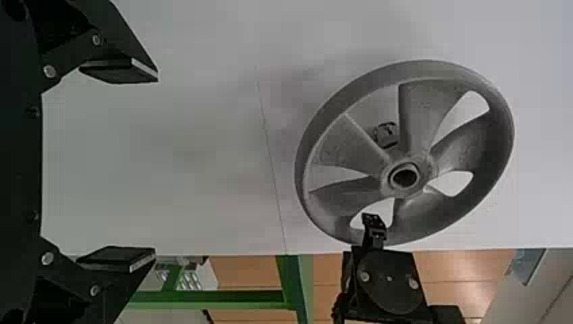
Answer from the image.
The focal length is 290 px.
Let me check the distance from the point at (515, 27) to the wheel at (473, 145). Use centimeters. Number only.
15.8

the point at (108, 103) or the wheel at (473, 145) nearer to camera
wheel at (473, 145)

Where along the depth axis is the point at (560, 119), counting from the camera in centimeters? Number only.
44.4

